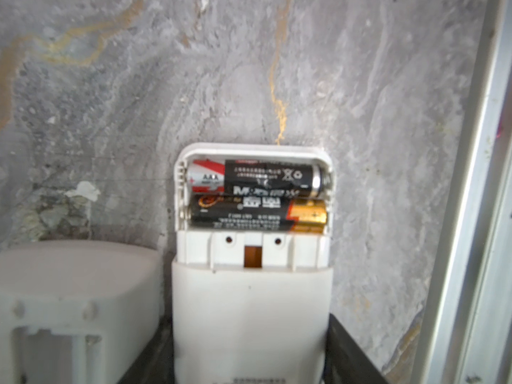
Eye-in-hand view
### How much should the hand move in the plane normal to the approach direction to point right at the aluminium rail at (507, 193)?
Right by 4.5 in, up by 1.6 in

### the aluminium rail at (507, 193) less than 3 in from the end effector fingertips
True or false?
False

